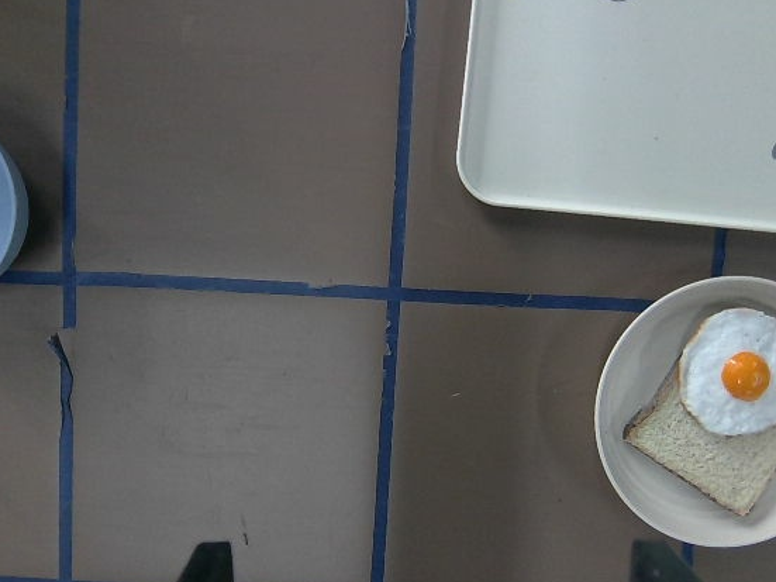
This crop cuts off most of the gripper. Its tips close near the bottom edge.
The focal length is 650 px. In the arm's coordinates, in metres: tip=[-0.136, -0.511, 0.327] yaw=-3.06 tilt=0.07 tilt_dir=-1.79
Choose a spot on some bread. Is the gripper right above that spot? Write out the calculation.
Bread: at (730, 468)
Going straight down, the gripper lands at: (387, 380)
Offset right in the image ~ 0.251 m
Offset up in the image ~ -0.069 m
Image right, in the arm's axes = (cos(yaw), sin(yaw)) = (cos(-3.06), sin(-3.06)) = (-0.997, -0.082)
Image up, in the arm's axes = (-sin(yaw), cos(yaw)) = (0.082, -0.997)
Move = offset right * image right + offset up * image up = 0.251 * (-0.997, -0.082) + (-0.069) * (0.082, -0.997) = (-0.256, 0.048) m
Target = tip + move = (-0.136, -0.511) + (-0.256, 0.048) = (-0.392, -0.463) m
Distance to move = sqrt((-0.256)**2 + 0.048**2) = 0.260 m
Lined up (within 0.02 m)? 0.260 >= 0.02, so no
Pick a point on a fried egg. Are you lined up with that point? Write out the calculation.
Fried egg: at (742, 371)
Going straight down, the gripper lands at: (387, 380)
Offset right in the image ~ 0.251 m
Offset up in the image ~ 0.005 m
Image right, in the arm's axes = (cos(yaw), sin(yaw)) = (cos(-3.06), sin(-3.06)) = (-0.997, -0.082)
Image up, in the arm's axes = (-sin(yaw), cos(yaw)) = (0.082, -0.997)
Move = offset right * image right + offset up * image up = 0.251 * (-0.997, -0.082) + 0.005 * (0.082, -0.997) = (-0.250, -0.026) m
Target = tip + move = (-0.136, -0.511) + (-0.250, -0.026) = (-0.386, -0.537) m
Distance to move = sqrt((-0.250)**2 + (-0.026)**2) = 0.251 m
Lined up (within 0.02 m)? 0.251 >= 0.02, so no
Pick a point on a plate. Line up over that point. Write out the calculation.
Plate: at (645, 353)
Going straight down, the gripper lands at: (387, 380)
Offset right in the image ~ 0.193 m
Offset up in the image ~ 0.017 m
Image right, in the arm's axes = (cos(yaw), sin(yaw)) = (cos(-3.06), sin(-3.06)) = (-0.997, -0.082)
Image up, in the arm's axes = (-sin(yaw), cos(yaw)) = (0.082, -0.997)
Move = offset right * image right + offset up * image up = 0.193 * (-0.997, -0.082) + 0.017 * (0.082, -0.997) = (-0.191, -0.033) m
Target = tip + move = (-0.136, -0.511) + (-0.191, -0.033) = (-0.327, -0.544) m
Distance to move = sqrt((-0.191)**2 + (-0.033)**2) = 0.194 m
Lined up already (within 0.02 m)? 0.194 >= 0.02, so no
